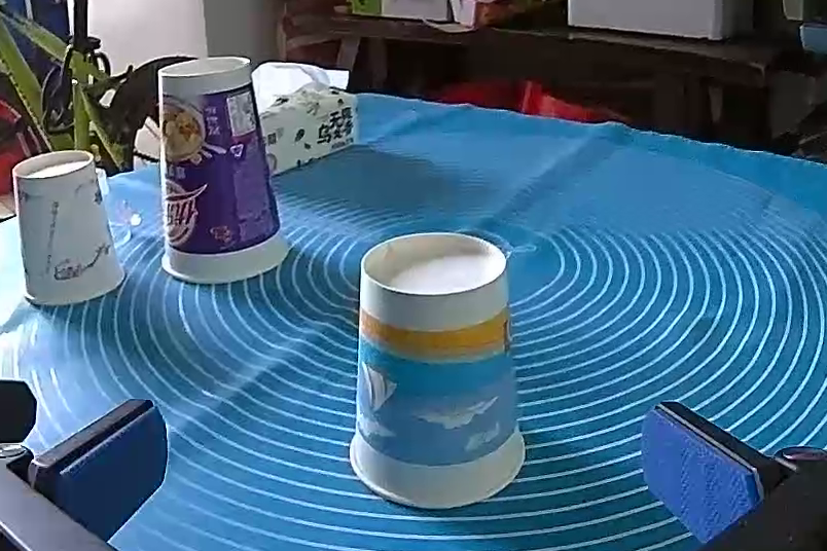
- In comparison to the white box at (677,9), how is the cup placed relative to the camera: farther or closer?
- Closer
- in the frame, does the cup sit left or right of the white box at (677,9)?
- Left
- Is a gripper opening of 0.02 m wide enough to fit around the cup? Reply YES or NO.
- NO
